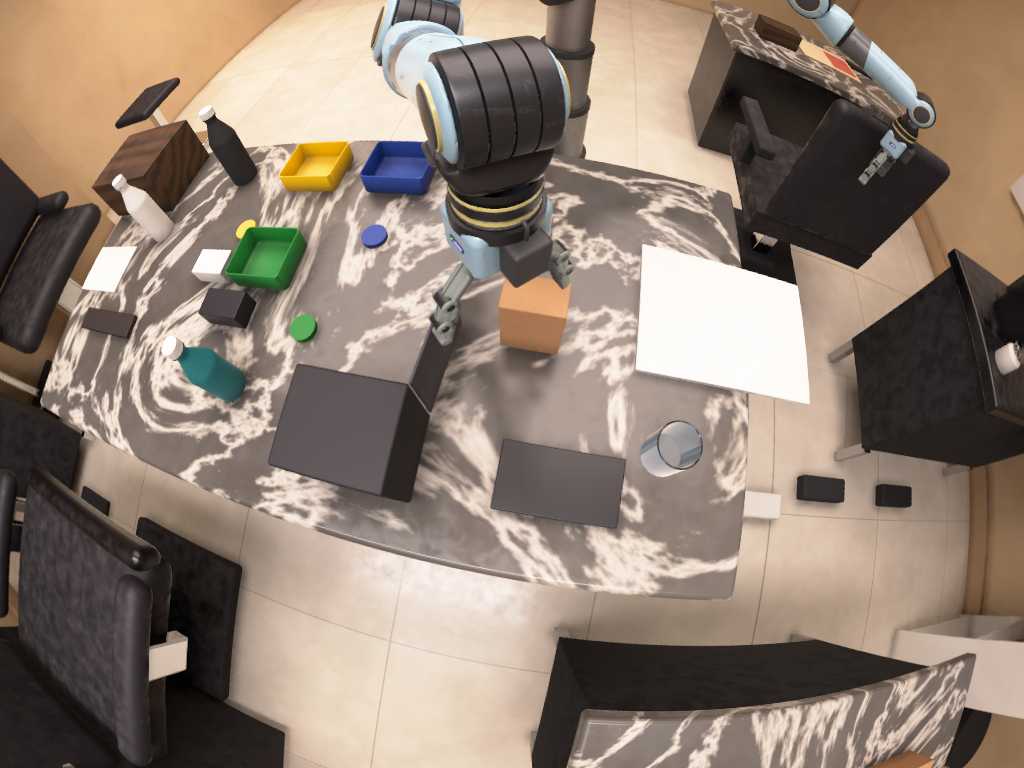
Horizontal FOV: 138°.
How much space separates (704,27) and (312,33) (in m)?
3.256

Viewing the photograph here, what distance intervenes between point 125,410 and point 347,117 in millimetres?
2030

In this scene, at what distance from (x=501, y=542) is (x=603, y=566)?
13.2 cm

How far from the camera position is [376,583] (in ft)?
3.898

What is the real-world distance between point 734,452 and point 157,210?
114.9cm

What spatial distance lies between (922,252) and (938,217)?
289 mm

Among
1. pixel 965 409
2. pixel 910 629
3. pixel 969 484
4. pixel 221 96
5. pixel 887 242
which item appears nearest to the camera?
pixel 965 409

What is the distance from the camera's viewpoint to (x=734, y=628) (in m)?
1.127

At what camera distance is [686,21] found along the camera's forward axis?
96.12 inches

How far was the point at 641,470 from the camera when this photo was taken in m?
0.530

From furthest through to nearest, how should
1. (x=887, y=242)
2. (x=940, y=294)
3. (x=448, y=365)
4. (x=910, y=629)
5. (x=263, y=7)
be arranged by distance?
(x=263, y=7) > (x=887, y=242) > (x=910, y=629) > (x=940, y=294) > (x=448, y=365)

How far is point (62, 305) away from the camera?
1.151m

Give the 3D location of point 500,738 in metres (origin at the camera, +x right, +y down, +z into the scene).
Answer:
(-0.036, 1.125, 1.021)

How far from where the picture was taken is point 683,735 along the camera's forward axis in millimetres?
429

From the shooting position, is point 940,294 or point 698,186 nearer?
point 698,186

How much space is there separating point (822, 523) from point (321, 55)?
3.949m

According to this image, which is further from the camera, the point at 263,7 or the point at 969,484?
the point at 263,7

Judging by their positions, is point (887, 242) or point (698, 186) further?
point (887, 242)

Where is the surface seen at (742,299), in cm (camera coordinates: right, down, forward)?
(37.0, -13.6, 60.5)

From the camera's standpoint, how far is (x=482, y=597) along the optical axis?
3.877 feet

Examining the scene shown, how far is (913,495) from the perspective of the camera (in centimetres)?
124.2

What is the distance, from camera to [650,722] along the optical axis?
441 millimetres

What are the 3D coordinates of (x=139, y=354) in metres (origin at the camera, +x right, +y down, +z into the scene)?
(-0.702, -0.056, 0.584)
